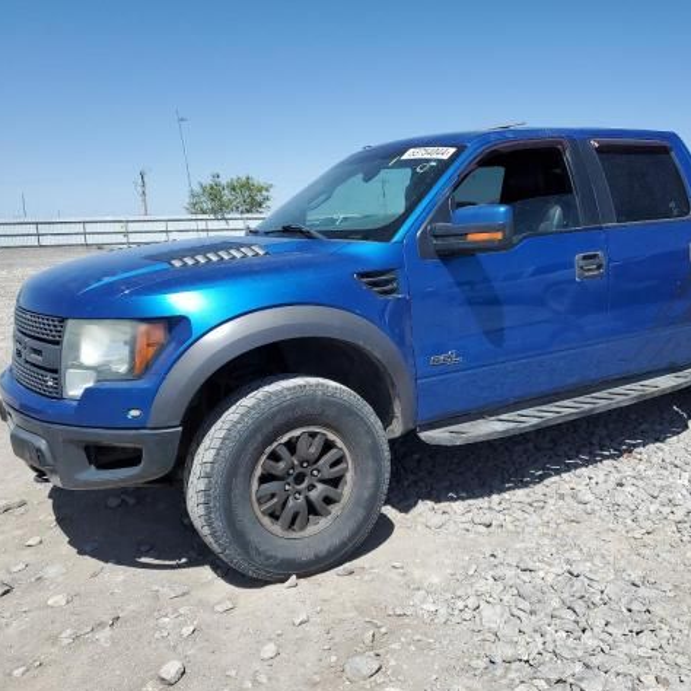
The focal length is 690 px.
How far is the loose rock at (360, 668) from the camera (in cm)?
245.3
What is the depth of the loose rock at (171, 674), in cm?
243.2
